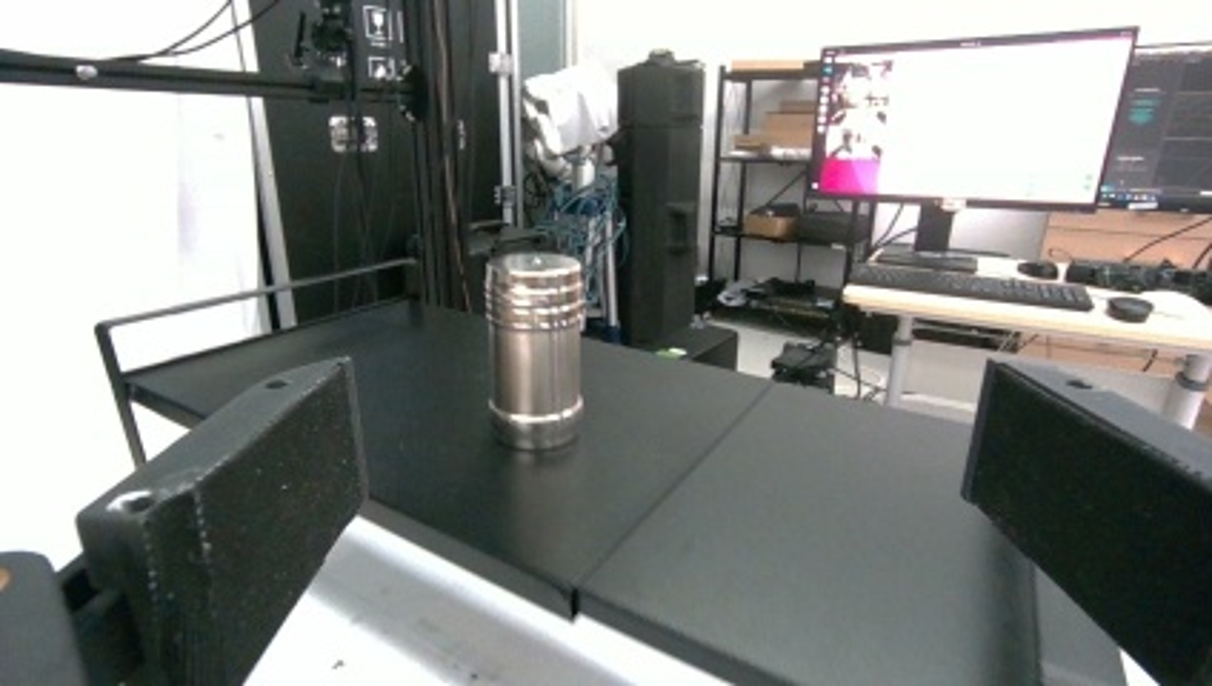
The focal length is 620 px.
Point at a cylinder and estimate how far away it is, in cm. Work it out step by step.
Location: (533, 281)
Endpoints: (490, 351), (578, 351)
Size in the image = 578 - 490 = 88 px
Real size ≈ 3.7 cm
Depth = focal length × real size / size in the image = 620 × 3.7 / 88 = 26.1 cm
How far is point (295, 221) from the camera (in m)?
1.882
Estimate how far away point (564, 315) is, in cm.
25.6
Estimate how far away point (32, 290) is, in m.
1.352
